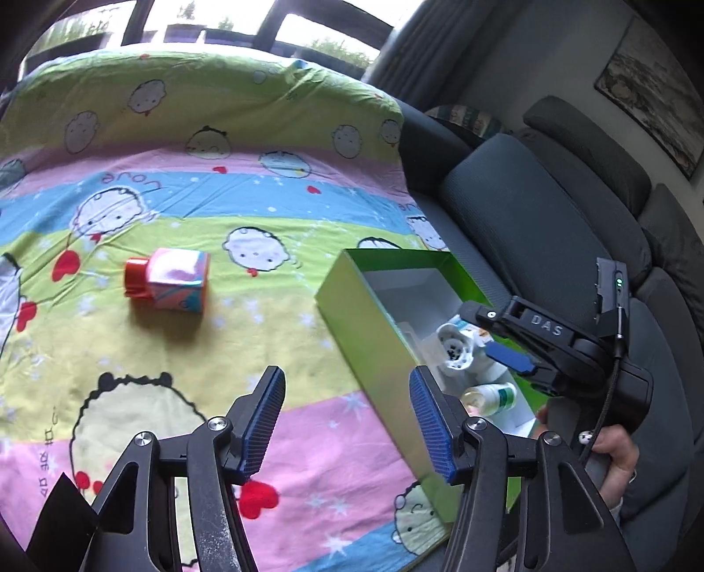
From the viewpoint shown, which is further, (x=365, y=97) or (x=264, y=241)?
(x=365, y=97)

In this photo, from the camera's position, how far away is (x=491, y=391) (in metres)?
0.257

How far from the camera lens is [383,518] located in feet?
0.555

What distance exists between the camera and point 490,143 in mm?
671

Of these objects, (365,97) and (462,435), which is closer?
(462,435)

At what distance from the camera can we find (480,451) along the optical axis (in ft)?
0.207

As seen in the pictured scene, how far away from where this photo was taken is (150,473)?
0.159ft

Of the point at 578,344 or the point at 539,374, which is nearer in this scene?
the point at 578,344

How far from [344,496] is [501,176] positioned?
32.71 inches

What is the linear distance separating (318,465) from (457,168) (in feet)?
2.782

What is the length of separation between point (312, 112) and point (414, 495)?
25.62 inches

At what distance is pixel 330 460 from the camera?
18.9 centimetres

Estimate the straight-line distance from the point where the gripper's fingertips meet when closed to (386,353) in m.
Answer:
0.089

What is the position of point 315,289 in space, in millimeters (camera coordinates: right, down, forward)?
(-38, -13, 301)

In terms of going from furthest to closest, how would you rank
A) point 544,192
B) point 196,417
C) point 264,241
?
point 544,192 → point 264,241 → point 196,417

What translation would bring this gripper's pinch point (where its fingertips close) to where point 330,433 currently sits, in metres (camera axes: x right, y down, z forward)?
(-0.016, 0.075, 0.076)

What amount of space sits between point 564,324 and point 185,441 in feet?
0.644

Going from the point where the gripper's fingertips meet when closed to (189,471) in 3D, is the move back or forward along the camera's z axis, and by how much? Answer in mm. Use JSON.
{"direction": "back", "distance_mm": 78}

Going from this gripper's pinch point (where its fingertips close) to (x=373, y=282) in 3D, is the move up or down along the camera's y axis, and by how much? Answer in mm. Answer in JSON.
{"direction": "up", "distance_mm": 57}

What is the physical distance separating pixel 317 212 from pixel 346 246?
0.077m

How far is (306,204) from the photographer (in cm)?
39.9

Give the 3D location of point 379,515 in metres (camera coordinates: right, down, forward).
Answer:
(0.025, 0.175, 0.170)

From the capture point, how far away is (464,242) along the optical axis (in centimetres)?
67.8

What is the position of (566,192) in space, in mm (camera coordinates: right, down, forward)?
(666, -333, 581)

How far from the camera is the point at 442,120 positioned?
82.1 centimetres

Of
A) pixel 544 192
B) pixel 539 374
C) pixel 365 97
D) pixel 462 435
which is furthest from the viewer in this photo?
pixel 544 192

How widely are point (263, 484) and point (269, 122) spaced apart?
0.580 m
